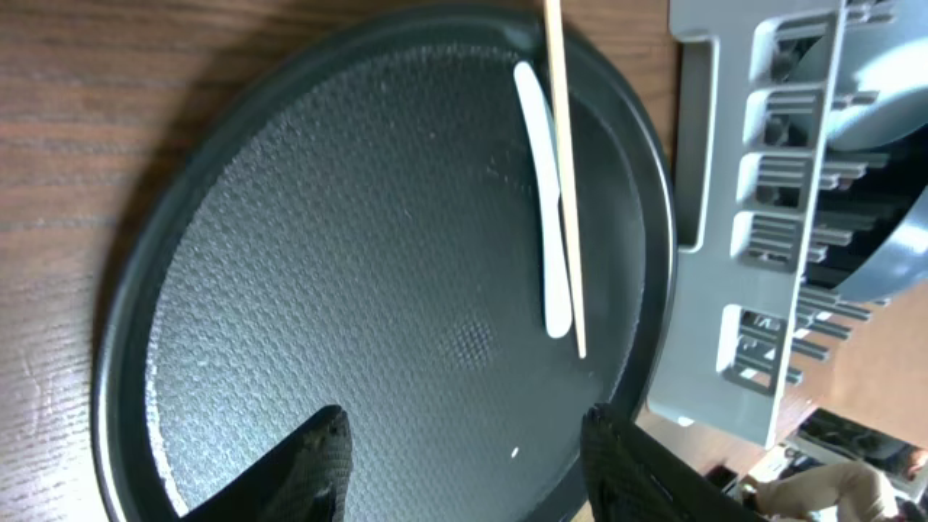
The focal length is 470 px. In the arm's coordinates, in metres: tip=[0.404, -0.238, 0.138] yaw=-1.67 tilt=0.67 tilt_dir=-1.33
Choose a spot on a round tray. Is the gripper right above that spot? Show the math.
Round tray: pixel (329, 284)
Going straight down, the gripper lands at: (271, 272)
Error right in the picture ≈ 0.026 m
Error up in the picture ≈ -0.010 m
Picture right, in the arm's axes = (cos(yaw), sin(yaw)) = (cos(-1.67), sin(-1.67)) = (-0.099, -0.995)
Picture up, in the arm's axes = (-sin(yaw), cos(yaw)) = (0.995, -0.099)
Move = error right × picture right + error up × picture up = 0.026 × (-0.099, -0.995) + (-0.010) × (0.995, -0.099) = (-0.013, -0.025) m
Target = tip + move = (0.404, -0.238) + (-0.013, -0.025) = (0.391, -0.263) m
Length of the move = √((-0.013)² + (-0.025)²) = 0.028 m
Lined up (within 0.02 m)? 0.028 ≥ 0.02, so no
